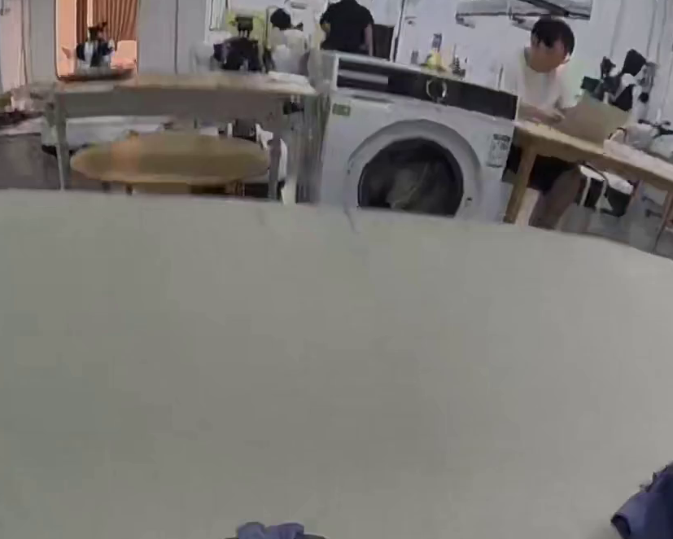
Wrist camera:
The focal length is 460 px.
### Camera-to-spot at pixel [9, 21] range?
roughly 4.15 meters

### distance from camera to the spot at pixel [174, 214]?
roughly 0.76 meters

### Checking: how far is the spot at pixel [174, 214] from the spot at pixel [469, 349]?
roughly 0.53 meters

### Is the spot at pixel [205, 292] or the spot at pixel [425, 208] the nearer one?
the spot at pixel [205, 292]

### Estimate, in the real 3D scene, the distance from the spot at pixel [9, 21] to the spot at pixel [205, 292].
roughly 5.98 meters

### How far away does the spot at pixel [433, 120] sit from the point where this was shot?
roughly 1.33 meters

